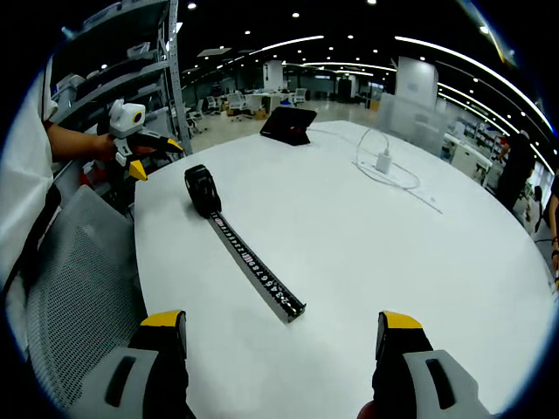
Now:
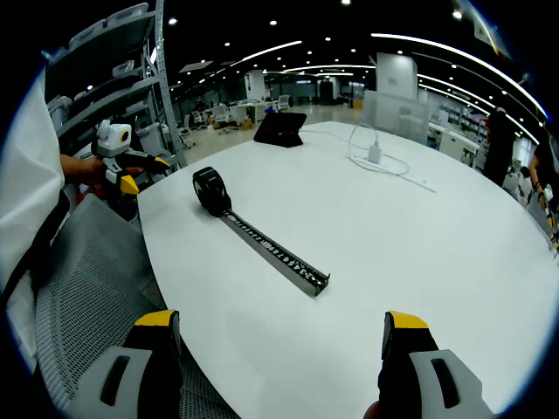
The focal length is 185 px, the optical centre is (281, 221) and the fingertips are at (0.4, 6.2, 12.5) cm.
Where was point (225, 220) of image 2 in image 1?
[212, 223]
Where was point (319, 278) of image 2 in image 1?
[295, 305]
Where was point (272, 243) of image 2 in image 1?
[254, 258]
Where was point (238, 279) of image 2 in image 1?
[215, 291]
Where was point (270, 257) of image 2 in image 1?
[249, 273]
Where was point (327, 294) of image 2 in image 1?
[301, 321]
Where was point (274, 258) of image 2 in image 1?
[253, 275]
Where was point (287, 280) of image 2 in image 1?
[263, 301]
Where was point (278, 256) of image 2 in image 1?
[257, 273]
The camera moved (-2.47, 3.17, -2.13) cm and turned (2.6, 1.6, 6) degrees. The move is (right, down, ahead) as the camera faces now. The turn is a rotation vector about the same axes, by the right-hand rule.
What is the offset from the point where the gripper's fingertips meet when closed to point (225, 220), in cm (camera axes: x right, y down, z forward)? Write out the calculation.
Same point in image 1: (212, 223)
Lens distortion: small
Corrected for the turn = (212, 223) rotated by (-2.6, -1.6, -6) degrees = (207, 239)
Parallax in y = 239 - 220 = 19 px
Pixels from centre = 239 - 221 = 18 px
Depth = (focal length * move down - pixels from centre * move ahead) / parallax = (185 * 3.17 - 18 * (-2.13)) / 19 = (586.45 - (-38.34)) / 19 = 624.79 / 19 = 32.9 cm
Right of the camera: about -10.2 cm
Down from the camera: about -0.2 cm
From the fingertips = (right, down, depth) - fingertips = (-10.2, -0.2, 32.9) - (0.4, 6.2, 12.5) = (-10.6, -6.4, 20.4) cm
Would closing now pinch that exact spot? no
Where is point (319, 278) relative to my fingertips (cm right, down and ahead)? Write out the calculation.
Same point in image 1: (295, 305)
Lens distortion: too large to triangulate
Estimated depth: about 20.5 cm
Right of the camera: about 4.4 cm
Down from the camera: about 6.6 cm
From the fingertips = (right, down, depth) - fingertips = (4.4, 6.6, 20.5) - (0.4, 6.2, 12.5) = (4.0, 0.4, 8.0) cm
Would closing now pinch that exact spot? no
